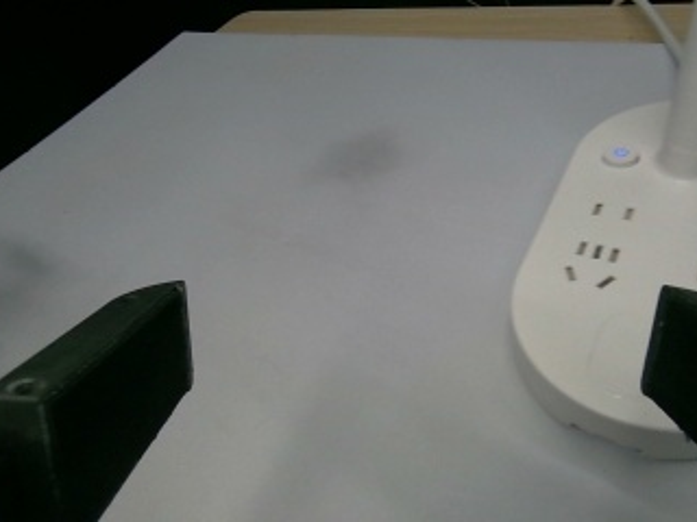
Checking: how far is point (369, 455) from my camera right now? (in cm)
20.2 centimetres
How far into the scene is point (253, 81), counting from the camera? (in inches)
18.5 inches
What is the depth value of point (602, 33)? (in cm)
33.7 centimetres
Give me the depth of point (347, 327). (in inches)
9.7 inches
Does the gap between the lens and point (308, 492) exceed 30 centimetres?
no
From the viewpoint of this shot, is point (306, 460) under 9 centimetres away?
no
